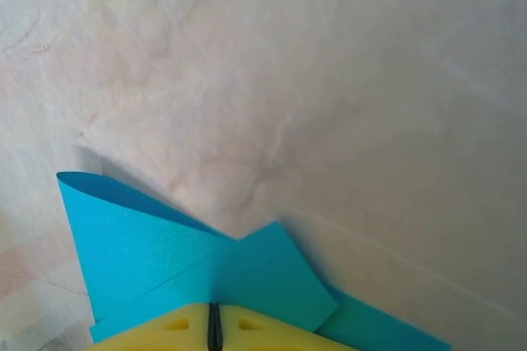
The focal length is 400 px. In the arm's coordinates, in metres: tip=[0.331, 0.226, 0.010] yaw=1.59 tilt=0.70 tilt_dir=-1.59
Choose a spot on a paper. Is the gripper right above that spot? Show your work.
Paper: pixel (155, 253)
Where the gripper would land: (219, 320)
Gap right in the image ≈ -0.018 m
Gap up in the image ≈ 0.012 m
Image right, in the arm's axes = (cos(yaw), sin(yaw)) = (cos(1.59), sin(1.59)) = (-0.019, 1.000)
Image up, in the arm's axes = (-sin(yaw), cos(yaw)) = (-1.000, -0.019)
Move = gap right × image right + gap up × image up = -0.018 × (-0.019, 1.000) + 0.012 × (-1.000, -0.019) = (-0.012, -0.018) m
Goal = tip + move = (0.331, 0.226) + (-0.012, -0.018) = (0.319, 0.208) m
Distance to move = √((-0.012)² + (-0.018)²) = 0.022 m
Lined up (within 0.02 m)? 0.022 ≥ 0.02, so no
